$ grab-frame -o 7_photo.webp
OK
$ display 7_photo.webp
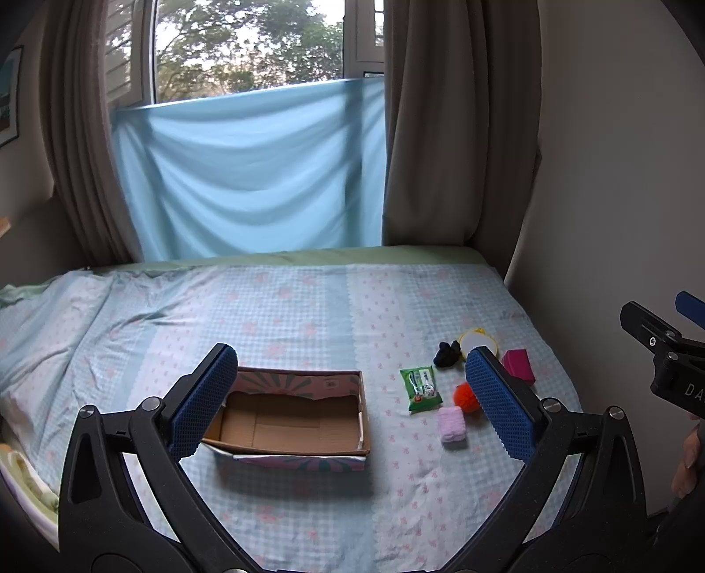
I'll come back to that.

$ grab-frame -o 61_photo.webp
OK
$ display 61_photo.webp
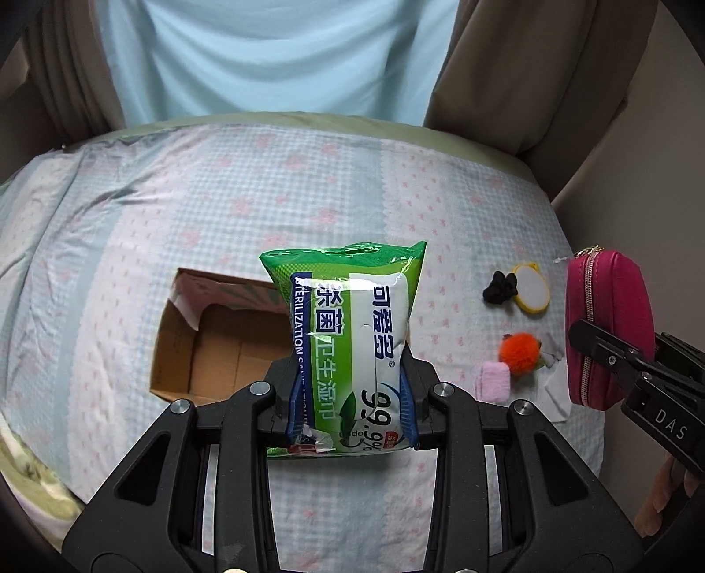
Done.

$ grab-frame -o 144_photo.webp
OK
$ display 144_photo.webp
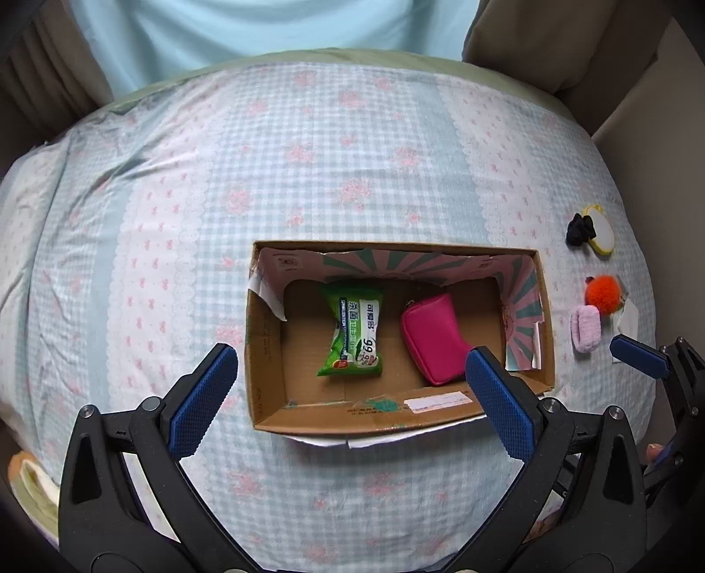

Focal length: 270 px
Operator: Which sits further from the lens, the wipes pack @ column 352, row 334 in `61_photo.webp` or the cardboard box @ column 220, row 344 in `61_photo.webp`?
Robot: cardboard box
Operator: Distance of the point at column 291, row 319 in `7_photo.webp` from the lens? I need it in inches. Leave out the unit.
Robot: 28.9
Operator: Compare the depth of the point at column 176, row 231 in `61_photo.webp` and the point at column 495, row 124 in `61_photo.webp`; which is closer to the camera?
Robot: point at column 176, row 231 in `61_photo.webp`
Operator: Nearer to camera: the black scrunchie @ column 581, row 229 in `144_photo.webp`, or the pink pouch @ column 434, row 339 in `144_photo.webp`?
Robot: pink pouch
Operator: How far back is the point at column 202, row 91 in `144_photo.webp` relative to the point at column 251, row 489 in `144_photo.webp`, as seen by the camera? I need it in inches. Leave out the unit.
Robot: 7.1
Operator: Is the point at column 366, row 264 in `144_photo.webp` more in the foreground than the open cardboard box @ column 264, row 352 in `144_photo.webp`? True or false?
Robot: false
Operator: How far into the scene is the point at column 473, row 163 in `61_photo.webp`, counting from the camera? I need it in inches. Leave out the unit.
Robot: 25.6
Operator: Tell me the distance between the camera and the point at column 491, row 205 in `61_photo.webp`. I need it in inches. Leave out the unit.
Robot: 23.2
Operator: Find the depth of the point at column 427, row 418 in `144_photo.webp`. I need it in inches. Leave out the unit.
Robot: 8.5
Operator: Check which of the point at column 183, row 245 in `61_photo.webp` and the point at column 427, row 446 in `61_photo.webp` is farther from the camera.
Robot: point at column 183, row 245 in `61_photo.webp`
